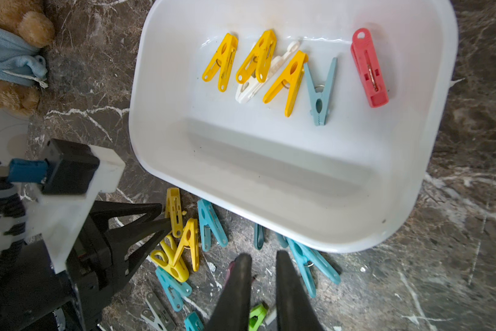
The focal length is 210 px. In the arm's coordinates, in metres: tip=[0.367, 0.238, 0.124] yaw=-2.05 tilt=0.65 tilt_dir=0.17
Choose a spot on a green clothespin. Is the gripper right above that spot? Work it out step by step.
Green clothespin: at (258, 313)
Spot straight below the gripper: (292, 231)
Gap right in the picture ≈ -0.053 m
Gap up in the picture ≈ -0.104 m
Picture right, in the arm's axes = (cos(yaw), sin(yaw)) = (cos(-2.05), sin(-2.05)) = (-0.461, -0.887)
Picture up, in the arm's axes = (-sin(yaw), cos(yaw)) = (0.887, -0.461)
Move = gap right × picture right + gap up × picture up = -0.053 × (-0.461, -0.887) + (-0.104) × (0.887, -0.461) = (-0.068, 0.095) m
New position = tip + move = (0.367, 0.238) + (-0.068, 0.095) = (0.299, 0.333) m
Distance to move = √((-0.068)² + 0.095²) = 0.117 m
Lined up (within 0.02 m)? 0.117 ≥ 0.02, so no
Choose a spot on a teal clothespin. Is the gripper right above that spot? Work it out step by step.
Teal clothespin: at (207, 215)
Spot straight below the gripper: (292, 231)
Gap right in the picture ≈ -0.115 m
Gap up in the picture ≈ -0.018 m (measured parallel to the ground, though from here the point appears above the landing spot)
Picture right, in the arm's axes = (cos(yaw), sin(yaw)) = (cos(-2.05), sin(-2.05)) = (-0.461, -0.887)
Picture up, in the arm's axes = (-sin(yaw), cos(yaw)) = (0.887, -0.461)
Move = gap right × picture right + gap up × picture up = -0.115 × (-0.461, -0.887) + (-0.018) × (0.887, -0.461) = (0.037, 0.110) m
New position = tip + move = (0.367, 0.238) + (0.037, 0.110) = (0.404, 0.348) m
Distance to move = √(0.037² + 0.110²) = 0.116 m
Lined up (within 0.02 m)? 0.116 ≥ 0.02, so no
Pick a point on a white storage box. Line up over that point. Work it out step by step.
White storage box: at (327, 183)
Spot straight below the gripper: (292, 231)
Gap right in the picture ≈ 0.015 m
Gap up in the picture ≈ 0.023 m
Picture right, in the arm's axes = (cos(yaw), sin(yaw)) = (cos(-2.05), sin(-2.05)) = (-0.461, -0.887)
Picture up, in the arm's axes = (-sin(yaw), cos(yaw)) = (0.887, -0.461)
Move = gap right × picture right + gap up × picture up = 0.015 × (-0.461, -0.887) + 0.023 × (0.887, -0.461) = (0.013, -0.024) m
New position = tip + move = (0.367, 0.238) + (0.013, -0.024) = (0.380, 0.214) m
Distance to move = √(0.013² + (-0.024)²) = 0.027 m
Lined up before moving (within 0.02 m)? 0.027 ≥ 0.02, so no
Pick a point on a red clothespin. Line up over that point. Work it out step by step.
Red clothespin: at (364, 53)
Spot straight below the gripper: (292, 231)
Gap right in the picture ≈ 0.045 m
Gap up in the picture ≈ 0.119 m
Picture right, in the arm's axes = (cos(yaw), sin(yaw)) = (cos(-2.05), sin(-2.05)) = (-0.461, -0.887)
Picture up, in the arm's axes = (-sin(yaw), cos(yaw)) = (0.887, -0.461)
Move = gap right × picture right + gap up × picture up = 0.045 × (-0.461, -0.887) + 0.119 × (0.887, -0.461) = (0.085, -0.095) m
New position = tip + move = (0.367, 0.238) + (0.085, -0.095) = (0.452, 0.143) m
Distance to move = √(0.085² + (-0.095)²) = 0.127 m
Lined up before moving (within 0.02 m)? 0.127 ≥ 0.02, so no
